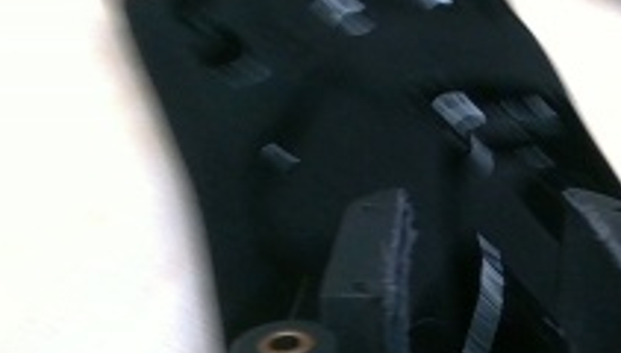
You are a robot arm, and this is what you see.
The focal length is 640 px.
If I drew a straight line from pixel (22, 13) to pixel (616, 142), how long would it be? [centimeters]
15.8 centimeters
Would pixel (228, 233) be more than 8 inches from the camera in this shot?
no
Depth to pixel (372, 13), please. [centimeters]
16.5 centimeters
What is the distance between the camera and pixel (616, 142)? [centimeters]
15.4 centimeters
